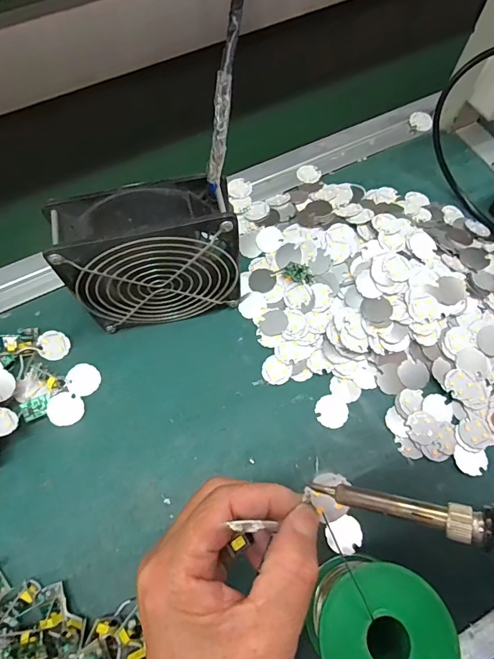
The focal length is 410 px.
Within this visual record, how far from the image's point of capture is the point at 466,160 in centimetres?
42.3

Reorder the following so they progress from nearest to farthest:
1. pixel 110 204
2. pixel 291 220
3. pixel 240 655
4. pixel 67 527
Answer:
pixel 240 655 → pixel 110 204 → pixel 67 527 → pixel 291 220

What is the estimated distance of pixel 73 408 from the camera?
1.035 feet

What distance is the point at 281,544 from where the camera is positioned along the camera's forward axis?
0.173 meters

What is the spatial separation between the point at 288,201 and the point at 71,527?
329 millimetres

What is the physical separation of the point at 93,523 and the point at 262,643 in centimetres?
18.0

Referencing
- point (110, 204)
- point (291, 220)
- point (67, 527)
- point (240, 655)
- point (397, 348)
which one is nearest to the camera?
point (240, 655)

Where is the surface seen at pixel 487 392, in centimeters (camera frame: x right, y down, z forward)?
(19.0, 5.0, 32.2)

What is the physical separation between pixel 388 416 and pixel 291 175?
0.832 ft

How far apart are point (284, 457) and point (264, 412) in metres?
0.037

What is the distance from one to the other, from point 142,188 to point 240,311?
136mm

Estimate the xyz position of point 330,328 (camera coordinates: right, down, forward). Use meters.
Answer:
(0.068, -0.001, 0.334)

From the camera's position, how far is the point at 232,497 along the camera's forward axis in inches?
7.19

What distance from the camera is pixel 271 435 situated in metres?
0.313

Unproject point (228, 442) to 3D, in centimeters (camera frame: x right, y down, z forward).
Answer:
(-1.4, 8.6, 31.1)

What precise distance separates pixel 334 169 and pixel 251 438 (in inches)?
11.16

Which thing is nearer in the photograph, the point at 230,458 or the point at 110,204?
the point at 110,204

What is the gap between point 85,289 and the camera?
28.0 cm

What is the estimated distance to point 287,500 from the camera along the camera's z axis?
188 millimetres

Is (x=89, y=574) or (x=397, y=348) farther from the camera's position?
(x=397, y=348)

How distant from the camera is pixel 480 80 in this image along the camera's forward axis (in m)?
0.374

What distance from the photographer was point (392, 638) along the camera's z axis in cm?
20.5
